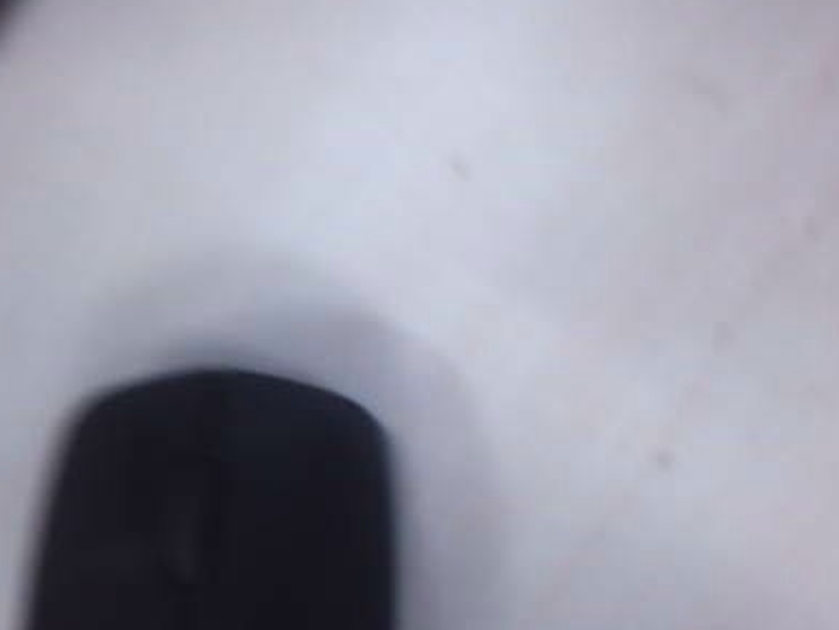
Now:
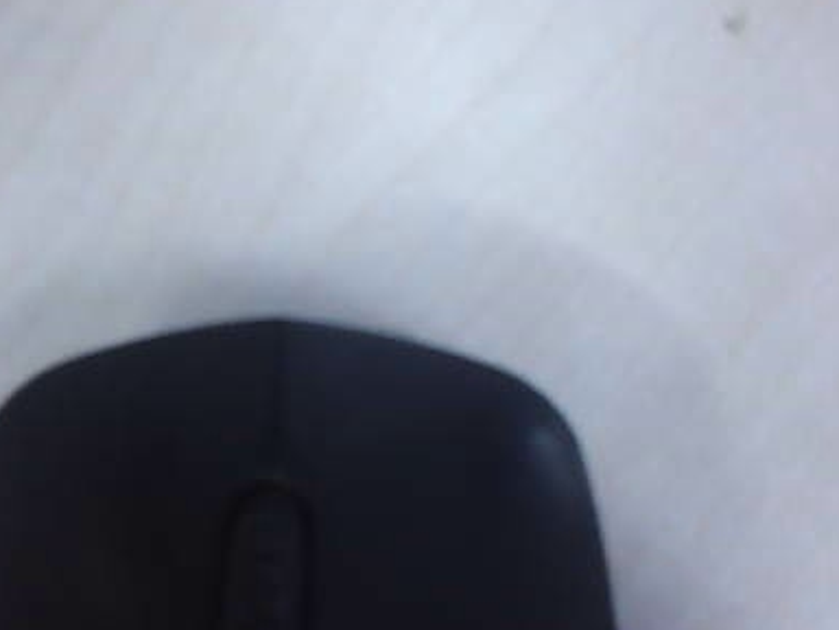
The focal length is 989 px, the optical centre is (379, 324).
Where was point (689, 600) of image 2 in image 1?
[457, 509]
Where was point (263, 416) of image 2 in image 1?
[183, 415]
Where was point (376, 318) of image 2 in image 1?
[270, 357]
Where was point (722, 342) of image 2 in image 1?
[464, 360]
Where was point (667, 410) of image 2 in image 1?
[436, 400]
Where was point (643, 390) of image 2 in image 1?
[422, 390]
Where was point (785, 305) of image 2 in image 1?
[498, 336]
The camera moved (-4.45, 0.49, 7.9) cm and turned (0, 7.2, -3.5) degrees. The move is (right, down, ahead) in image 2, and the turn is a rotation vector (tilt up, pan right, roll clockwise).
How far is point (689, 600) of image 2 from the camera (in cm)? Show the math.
Match in image 1: (457, 509)
Lens distortion: small
With the camera's turn undone = (457, 509) rotated by (0, -7.2, 3.5) degrees = (321, 509)
Parallax in x = 321 − 689 = -368 px
Pixels from centre = 321 − 379 = -58 px
Depth = (focal length × move right − pixels from centre × move ahead) / parallax = (989 × (-4.45) − (-58) × 7.9) / (-368) = (-4401.05 − (-458.2)) / (-368) = -3942.85 / (-368) = 10.7 cm
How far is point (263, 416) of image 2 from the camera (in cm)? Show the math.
Match in image 1: (183, 415)
Lens distortion: small
With the camera's turn undone = (183, 415) rotated by (0, -7.2, 3.5) degrees = (44, 402)
Parallax in x = 44 − 263 = -219 px
Pixels from centre = 44 − 379 = -335 px
Depth = (focal length × move right − pixels from centre × move ahead) / parallax = (989 × (-4.45) − (-335) × 7.9) / (-219) = (-4401.05 − (-2646.5)) / (-219) = -1754.55 / (-219) = 8.0 cm
